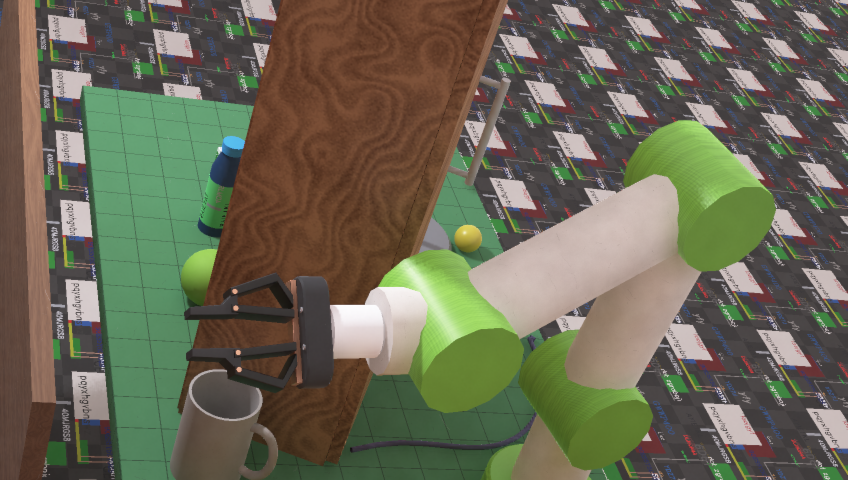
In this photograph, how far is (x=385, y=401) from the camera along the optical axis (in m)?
1.726

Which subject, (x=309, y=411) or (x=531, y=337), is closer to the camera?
(x=309, y=411)

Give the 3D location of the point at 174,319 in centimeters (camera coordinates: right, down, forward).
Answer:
(-30.6, 9.8, 173.7)

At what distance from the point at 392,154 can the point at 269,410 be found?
367mm

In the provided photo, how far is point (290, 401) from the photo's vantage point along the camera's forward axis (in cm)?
156.6

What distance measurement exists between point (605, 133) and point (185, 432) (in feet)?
8.910

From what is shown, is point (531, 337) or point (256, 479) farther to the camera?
point (531, 337)

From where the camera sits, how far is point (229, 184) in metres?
1.849

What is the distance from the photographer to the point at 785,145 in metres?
4.321

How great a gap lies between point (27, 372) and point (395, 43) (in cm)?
44.8

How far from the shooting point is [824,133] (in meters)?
4.474

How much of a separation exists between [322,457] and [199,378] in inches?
7.26

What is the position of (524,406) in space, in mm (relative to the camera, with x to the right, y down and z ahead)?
(127, 211, 1795)

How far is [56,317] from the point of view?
2755 mm

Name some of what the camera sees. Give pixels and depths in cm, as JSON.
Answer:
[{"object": "ball", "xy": [468, 238], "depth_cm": 201.4}]

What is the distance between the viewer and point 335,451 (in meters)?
1.600

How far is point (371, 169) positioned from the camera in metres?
1.392

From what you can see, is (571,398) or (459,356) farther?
(571,398)
